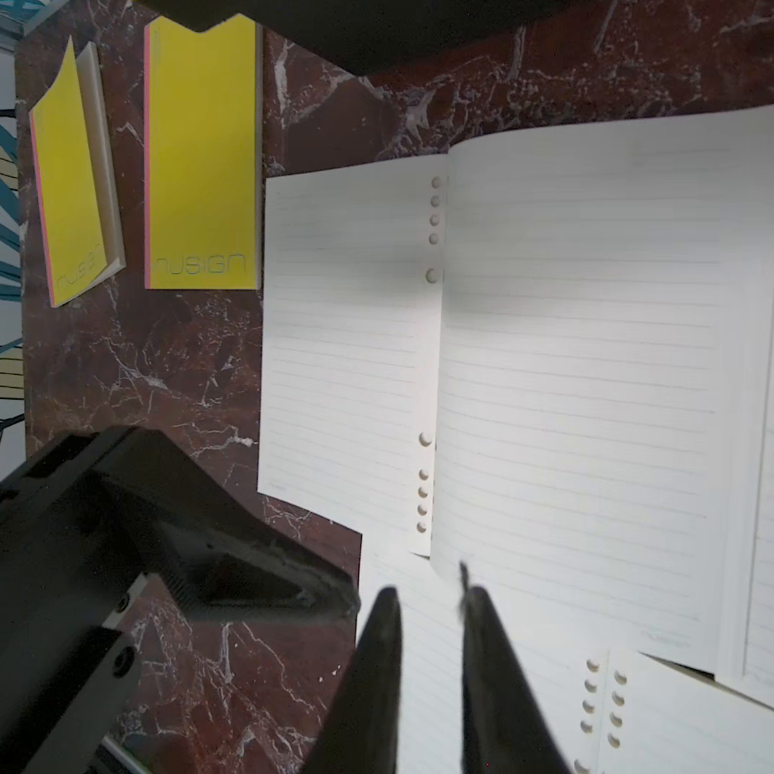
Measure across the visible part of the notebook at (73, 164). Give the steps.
Actual size ≈ 22.3 cm
Edges: (62, 63), (88, 288)
Apparent size = √((88 - 62)² + (288 - 63)²) = 226 px
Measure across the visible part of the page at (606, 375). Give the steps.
Actual size ≈ 14.8 cm
Edges: (441, 362), (764, 389)
Apparent size = √((764 - 441)² + (389 - 362)²) = 324 px
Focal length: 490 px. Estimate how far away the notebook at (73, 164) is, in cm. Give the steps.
Depth = focal length · actual size / apparent size = 490 · 22.3 / 226 = 48.3 cm
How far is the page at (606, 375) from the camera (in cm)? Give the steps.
Depth = focal length · actual size / apparent size = 490 · 14.8 / 324 = 22.4 cm
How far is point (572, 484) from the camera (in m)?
0.237
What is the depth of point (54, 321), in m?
0.548
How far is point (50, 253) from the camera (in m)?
0.534
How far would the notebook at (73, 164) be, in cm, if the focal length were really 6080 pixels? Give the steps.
Depth = focal length · actual size / apparent size = 6080 · 22.3 / 226 = 599.9 cm
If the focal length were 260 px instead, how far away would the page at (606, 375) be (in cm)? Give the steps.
Depth = focal length · actual size / apparent size = 260 · 14.8 / 324 = 11.9 cm
